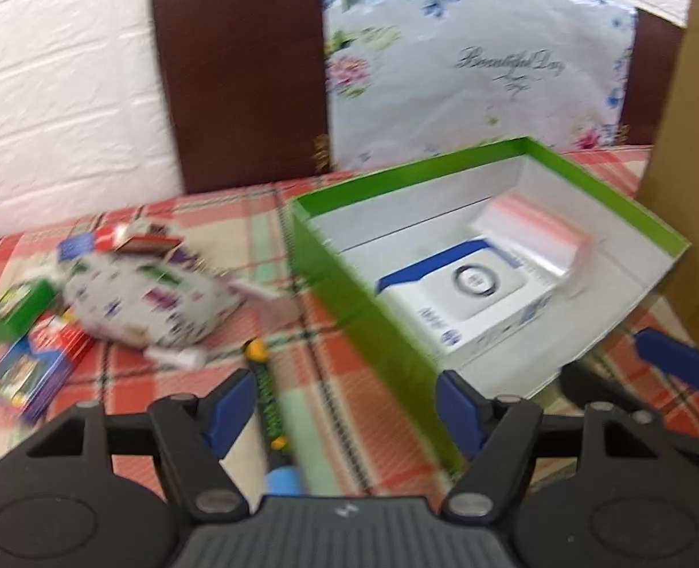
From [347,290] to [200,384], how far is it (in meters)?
0.117

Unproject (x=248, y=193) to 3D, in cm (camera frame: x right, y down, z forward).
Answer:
(-11.1, -9.9, 45.2)

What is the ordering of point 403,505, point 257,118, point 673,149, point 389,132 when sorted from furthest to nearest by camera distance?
point 389,132
point 257,118
point 673,149
point 403,505

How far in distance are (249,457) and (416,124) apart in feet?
1.329

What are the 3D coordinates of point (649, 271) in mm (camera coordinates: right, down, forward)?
(285, -11, 334)

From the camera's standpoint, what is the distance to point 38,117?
1.143 ft

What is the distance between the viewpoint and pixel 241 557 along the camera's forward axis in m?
0.049

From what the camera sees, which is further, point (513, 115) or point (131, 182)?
point (513, 115)

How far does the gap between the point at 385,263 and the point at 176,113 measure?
26.5 centimetres

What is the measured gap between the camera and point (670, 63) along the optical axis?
1.689 ft

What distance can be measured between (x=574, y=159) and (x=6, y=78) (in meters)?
0.721

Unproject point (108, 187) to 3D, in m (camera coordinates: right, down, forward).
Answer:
(-0.279, -0.111, 0.432)

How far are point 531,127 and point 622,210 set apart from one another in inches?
9.09

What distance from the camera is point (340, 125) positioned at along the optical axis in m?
0.452

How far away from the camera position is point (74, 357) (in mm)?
270

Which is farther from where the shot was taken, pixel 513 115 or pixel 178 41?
pixel 513 115

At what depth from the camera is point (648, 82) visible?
52.7 centimetres

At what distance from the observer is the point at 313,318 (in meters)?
0.314

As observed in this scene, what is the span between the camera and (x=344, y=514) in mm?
59

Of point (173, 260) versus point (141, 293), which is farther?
point (173, 260)

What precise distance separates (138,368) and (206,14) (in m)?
0.326

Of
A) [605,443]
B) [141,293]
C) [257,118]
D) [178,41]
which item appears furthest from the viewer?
[257,118]

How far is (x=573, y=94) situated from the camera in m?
0.506
